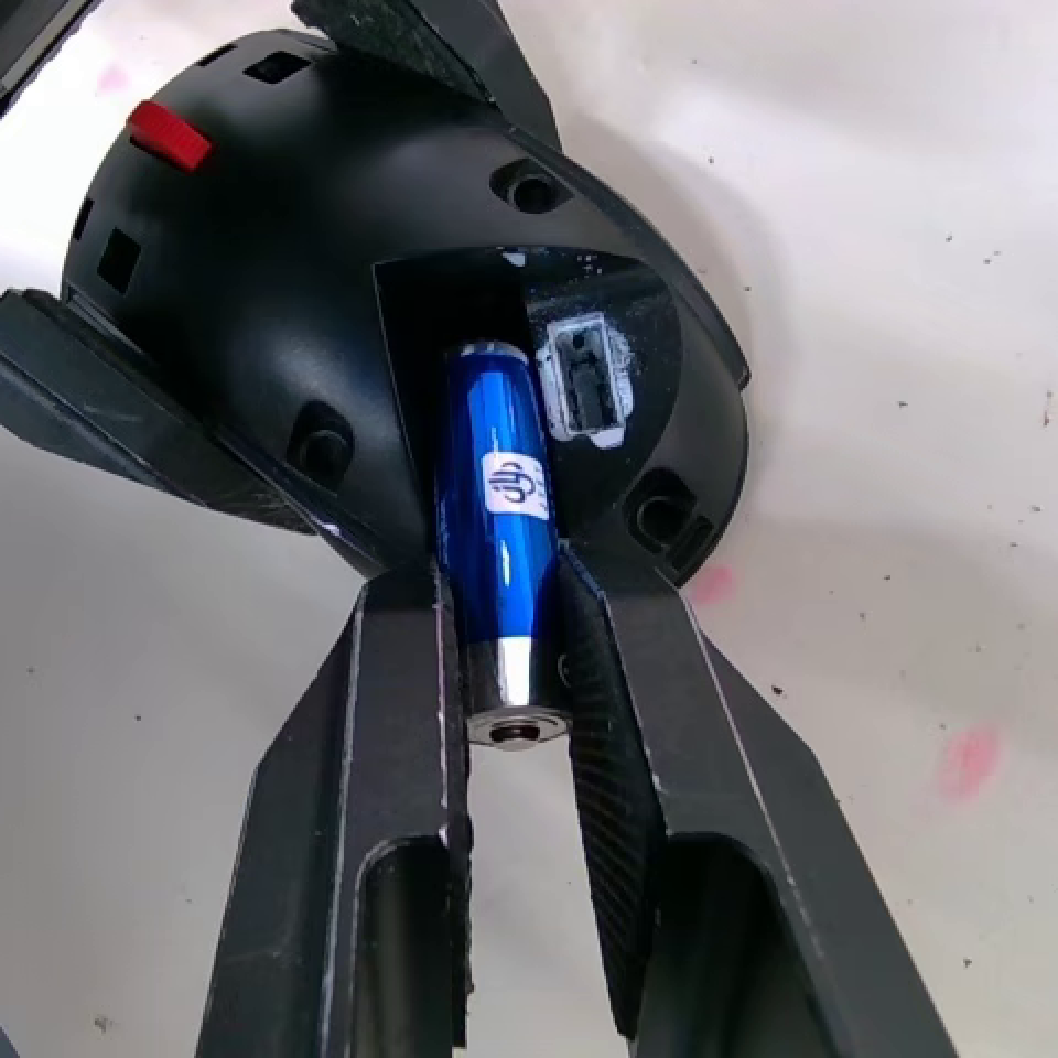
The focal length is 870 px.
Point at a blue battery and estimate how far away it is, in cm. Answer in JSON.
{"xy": [490, 479], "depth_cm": 9.8}
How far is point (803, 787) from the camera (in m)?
0.06
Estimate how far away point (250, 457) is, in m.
0.11
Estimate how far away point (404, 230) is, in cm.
10.2
